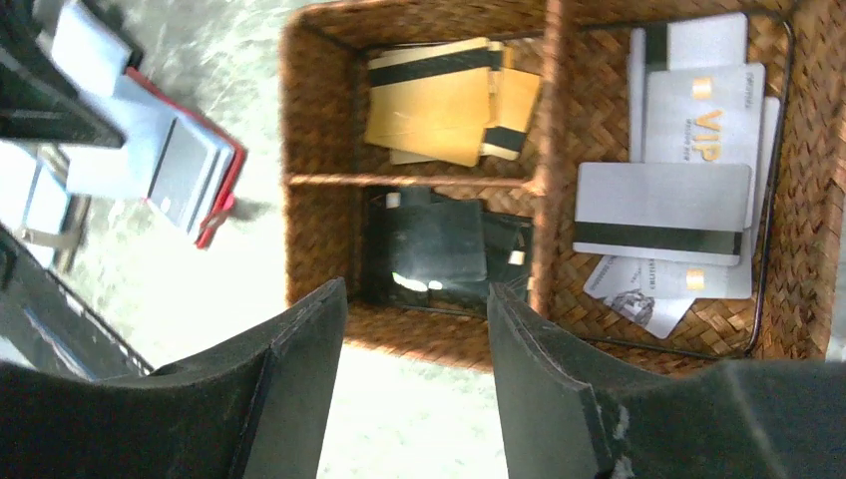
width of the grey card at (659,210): 5.4 centimeters
